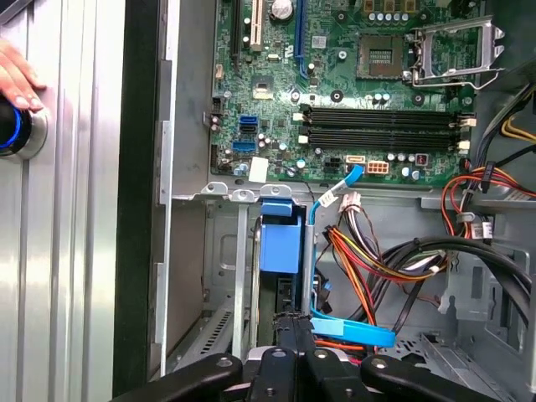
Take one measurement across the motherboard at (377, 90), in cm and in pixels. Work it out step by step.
Actual span ≈ 24.7 cm
Endpoints: (214, 85), (474, 94)
Span in the image = √((474 - 214)² + (94 - 85)²) = 260 px
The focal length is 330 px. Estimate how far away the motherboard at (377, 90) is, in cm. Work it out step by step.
Depth = focal length · actual span / span in the image = 330 · 24.7 / 260 = 31.4 cm
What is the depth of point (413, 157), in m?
0.303
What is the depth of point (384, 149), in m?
0.311
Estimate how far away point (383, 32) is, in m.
0.312
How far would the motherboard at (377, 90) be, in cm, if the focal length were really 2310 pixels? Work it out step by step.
Depth = focal length · actual span / span in the image = 2310 · 24.7 / 260 = 219.4 cm
